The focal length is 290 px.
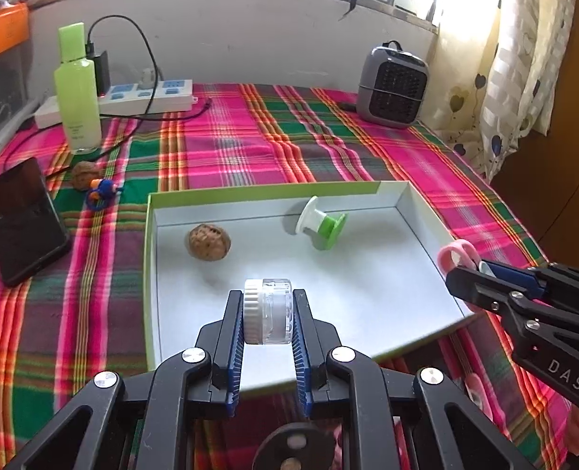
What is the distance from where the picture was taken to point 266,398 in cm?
15.2

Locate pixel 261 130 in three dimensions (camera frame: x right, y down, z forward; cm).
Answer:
(-3.5, -13.6, 36.1)

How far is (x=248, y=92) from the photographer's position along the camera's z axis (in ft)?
1.479

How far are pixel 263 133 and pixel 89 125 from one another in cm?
21.6

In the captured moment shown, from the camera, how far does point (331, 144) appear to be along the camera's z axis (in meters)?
0.365

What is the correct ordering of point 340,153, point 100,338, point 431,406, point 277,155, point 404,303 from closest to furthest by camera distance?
point 431,406 < point 100,338 < point 404,303 < point 277,155 < point 340,153

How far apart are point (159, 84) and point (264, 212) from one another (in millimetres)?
308

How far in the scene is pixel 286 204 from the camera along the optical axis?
0.245 meters

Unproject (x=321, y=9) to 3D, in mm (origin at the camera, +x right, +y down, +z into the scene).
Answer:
(77, -469, 470)

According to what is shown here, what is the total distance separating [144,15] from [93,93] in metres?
0.292

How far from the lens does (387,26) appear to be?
53.1 cm

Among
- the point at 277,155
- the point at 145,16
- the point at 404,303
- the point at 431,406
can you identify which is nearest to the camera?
the point at 431,406

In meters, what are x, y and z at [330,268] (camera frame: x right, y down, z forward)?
(0.032, 0.026, 0.226)

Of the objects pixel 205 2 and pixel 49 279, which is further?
pixel 205 2

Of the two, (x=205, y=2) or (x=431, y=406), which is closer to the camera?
(x=431, y=406)

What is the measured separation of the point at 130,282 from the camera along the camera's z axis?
183 mm

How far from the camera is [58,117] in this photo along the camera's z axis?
11.77 inches

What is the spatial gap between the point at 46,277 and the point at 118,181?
12.2cm

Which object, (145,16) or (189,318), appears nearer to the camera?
(189,318)

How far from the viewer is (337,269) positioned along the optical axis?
0.227 m

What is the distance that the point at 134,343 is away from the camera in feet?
0.508

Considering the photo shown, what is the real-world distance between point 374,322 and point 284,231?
104mm

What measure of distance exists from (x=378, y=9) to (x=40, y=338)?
31.00 inches
